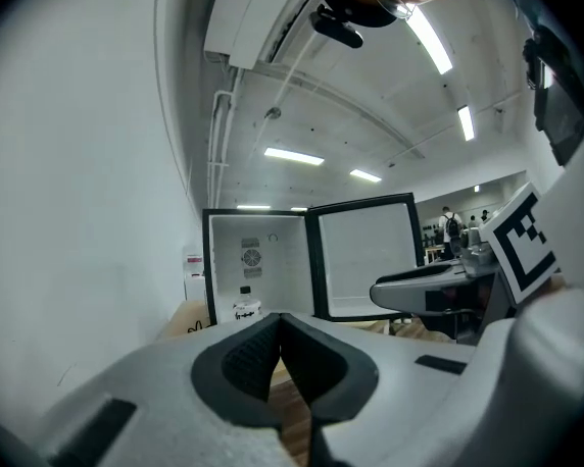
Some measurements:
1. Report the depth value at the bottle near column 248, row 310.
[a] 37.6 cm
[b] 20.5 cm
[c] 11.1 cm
a
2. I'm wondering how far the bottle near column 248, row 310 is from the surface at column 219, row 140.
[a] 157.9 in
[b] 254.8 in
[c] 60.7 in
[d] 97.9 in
d
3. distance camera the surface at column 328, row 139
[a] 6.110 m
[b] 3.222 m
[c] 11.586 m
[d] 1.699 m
b
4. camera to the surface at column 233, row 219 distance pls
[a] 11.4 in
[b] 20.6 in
b
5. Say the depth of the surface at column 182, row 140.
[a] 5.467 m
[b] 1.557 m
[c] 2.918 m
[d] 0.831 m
b
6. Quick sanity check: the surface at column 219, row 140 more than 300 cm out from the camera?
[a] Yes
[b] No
b
